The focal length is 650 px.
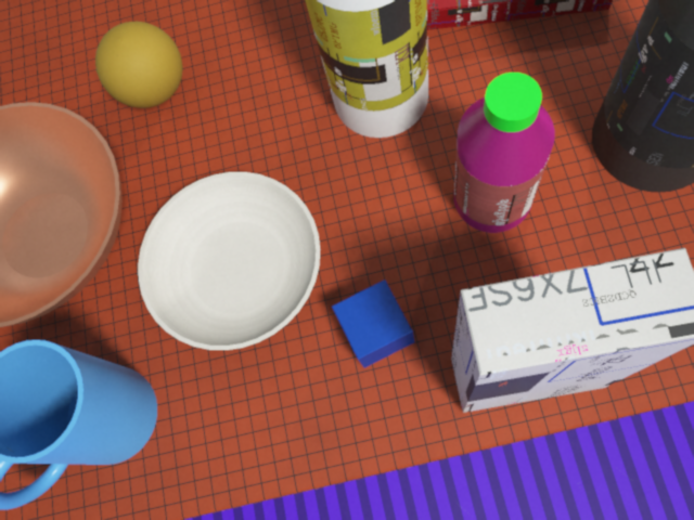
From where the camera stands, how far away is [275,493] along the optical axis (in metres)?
0.443

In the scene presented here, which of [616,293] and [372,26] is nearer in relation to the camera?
[616,293]

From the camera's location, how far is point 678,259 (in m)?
0.273

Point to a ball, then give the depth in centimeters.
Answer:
[139, 64], 49.4 centimeters

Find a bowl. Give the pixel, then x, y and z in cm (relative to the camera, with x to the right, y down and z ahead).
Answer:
[229,261], at (-8.9, 0.1, 49.5)

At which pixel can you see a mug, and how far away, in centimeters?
(50, 405), 45.3 centimeters

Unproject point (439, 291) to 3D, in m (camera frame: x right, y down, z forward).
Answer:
(0.067, 0.023, 0.471)

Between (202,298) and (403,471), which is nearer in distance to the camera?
(202,298)

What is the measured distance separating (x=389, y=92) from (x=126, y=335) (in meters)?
0.264

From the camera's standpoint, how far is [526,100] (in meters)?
0.355

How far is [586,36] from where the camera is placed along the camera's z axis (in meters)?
0.519

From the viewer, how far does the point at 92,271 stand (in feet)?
1.489

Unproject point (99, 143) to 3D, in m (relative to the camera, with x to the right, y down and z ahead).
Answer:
(-0.185, -0.087, 0.489)

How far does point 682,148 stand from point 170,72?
1.214 ft

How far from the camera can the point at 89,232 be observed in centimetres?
51.8

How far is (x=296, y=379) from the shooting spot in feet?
1.526

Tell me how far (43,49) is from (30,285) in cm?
22.3

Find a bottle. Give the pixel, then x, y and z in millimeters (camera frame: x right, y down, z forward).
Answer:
(502, 154), at (90, -61, 379)

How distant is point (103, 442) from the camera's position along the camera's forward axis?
1.339 ft

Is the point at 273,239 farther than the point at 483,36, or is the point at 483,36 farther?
the point at 483,36

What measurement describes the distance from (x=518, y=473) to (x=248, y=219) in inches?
34.70
